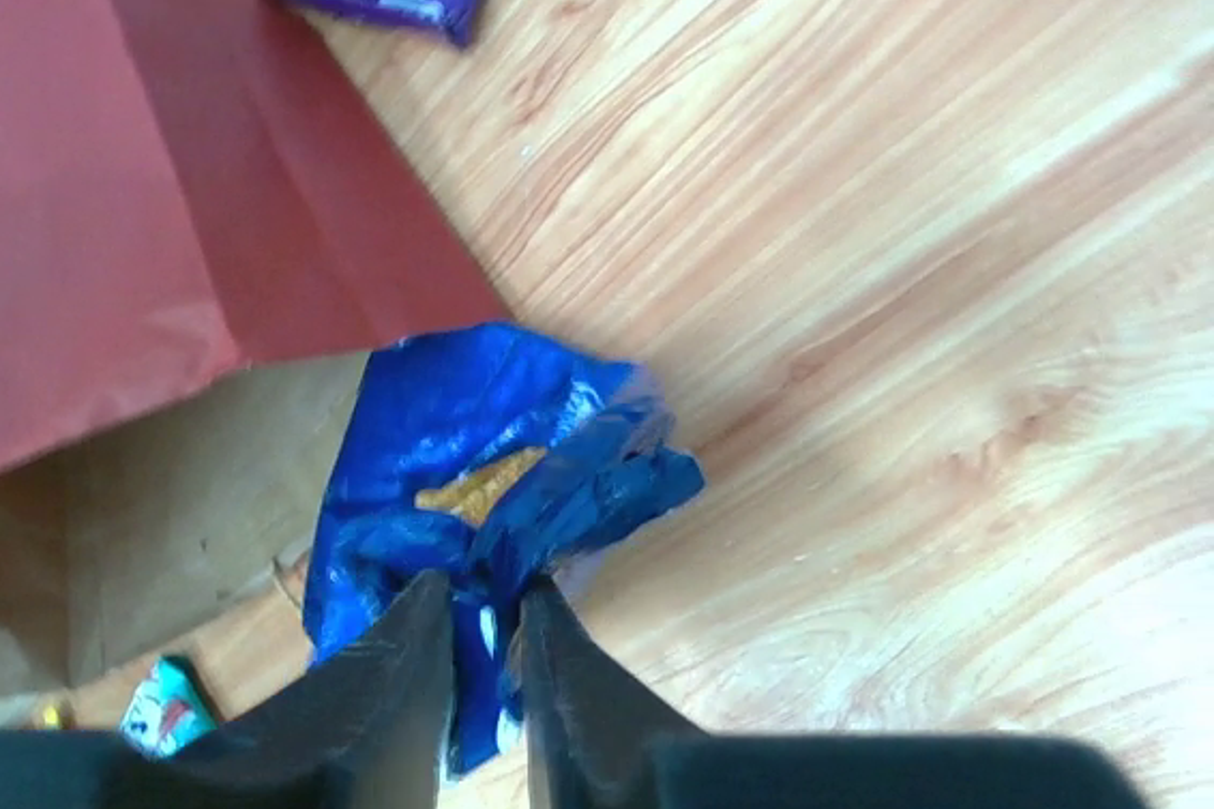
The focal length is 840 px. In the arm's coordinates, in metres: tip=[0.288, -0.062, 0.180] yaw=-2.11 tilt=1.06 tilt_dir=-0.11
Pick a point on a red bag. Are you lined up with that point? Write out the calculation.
Red bag: pixel (149, 200)
Going straight down, the gripper lands at: (792, 561)
Error right in the image ≈ -0.196 m
Error up in the image ≈ 0.131 m
Image right, in the arm's axes = (cos(yaw), sin(yaw)) = (cos(-2.11), sin(-2.11)) = (-0.513, -0.858)
Image up, in the arm's axes = (-sin(yaw), cos(yaw)) = (0.858, -0.513)
Move = error right × image right + error up × image up = -0.196 × (-0.513, -0.858) + 0.131 × (0.858, -0.513) = (0.213, 0.101) m
New position = tip + move = (0.288, -0.062) + (0.213, 0.101) = (0.501, 0.039) m
Length of the move = √(0.213² + 0.101²) = 0.236 m
Lined up (within 0.02 m)? 0.236 ≥ 0.02, so no
